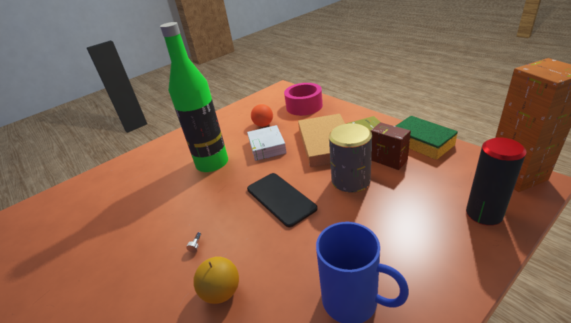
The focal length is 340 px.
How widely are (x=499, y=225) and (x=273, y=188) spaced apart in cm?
38.2

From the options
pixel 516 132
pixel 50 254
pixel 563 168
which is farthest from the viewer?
pixel 563 168

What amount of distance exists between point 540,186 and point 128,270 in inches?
27.71

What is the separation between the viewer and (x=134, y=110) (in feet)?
7.52

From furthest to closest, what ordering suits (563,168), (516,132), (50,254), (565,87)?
(563,168) → (50,254) → (516,132) → (565,87)

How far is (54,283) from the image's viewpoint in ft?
1.80

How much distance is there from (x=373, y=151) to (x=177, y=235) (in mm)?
406

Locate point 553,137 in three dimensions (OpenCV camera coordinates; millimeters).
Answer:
(417, -37, 528)

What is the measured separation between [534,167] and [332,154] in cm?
32.7

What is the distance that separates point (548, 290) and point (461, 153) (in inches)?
29.59

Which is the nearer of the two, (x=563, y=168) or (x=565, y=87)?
(x=565, y=87)

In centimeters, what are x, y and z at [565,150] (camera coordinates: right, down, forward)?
(132.2, -5.2, 160.6)

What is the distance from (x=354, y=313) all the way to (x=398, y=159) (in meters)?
0.33

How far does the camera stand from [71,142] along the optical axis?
2319mm

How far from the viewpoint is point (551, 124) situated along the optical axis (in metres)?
0.51

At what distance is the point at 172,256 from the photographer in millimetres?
561

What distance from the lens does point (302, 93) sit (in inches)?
37.45

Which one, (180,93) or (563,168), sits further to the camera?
(563,168)

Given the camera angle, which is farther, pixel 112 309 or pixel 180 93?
pixel 180 93

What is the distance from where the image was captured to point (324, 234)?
0.42m

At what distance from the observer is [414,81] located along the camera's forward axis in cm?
240.0

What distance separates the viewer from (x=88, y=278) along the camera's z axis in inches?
21.50

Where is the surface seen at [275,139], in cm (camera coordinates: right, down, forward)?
(-2.3, -4.9, 76.3)
